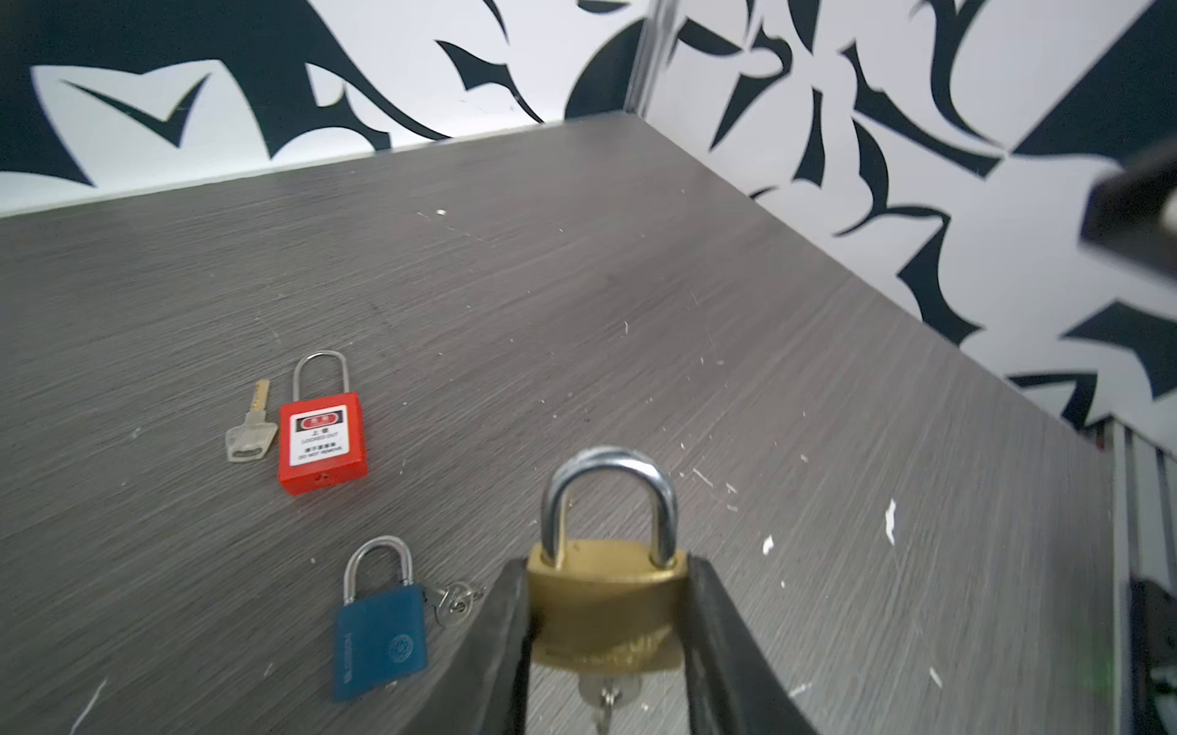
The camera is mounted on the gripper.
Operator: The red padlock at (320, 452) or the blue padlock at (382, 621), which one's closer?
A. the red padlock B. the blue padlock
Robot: B.
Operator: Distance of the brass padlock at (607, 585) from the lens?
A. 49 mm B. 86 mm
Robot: B.
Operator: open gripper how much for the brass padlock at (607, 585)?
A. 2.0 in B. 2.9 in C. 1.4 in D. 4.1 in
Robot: C.
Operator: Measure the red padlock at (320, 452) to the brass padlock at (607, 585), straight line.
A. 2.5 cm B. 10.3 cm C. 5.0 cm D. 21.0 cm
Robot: D.
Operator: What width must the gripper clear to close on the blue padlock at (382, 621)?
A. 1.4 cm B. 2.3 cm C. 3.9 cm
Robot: C.
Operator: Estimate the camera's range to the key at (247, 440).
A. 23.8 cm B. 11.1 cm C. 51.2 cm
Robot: A.
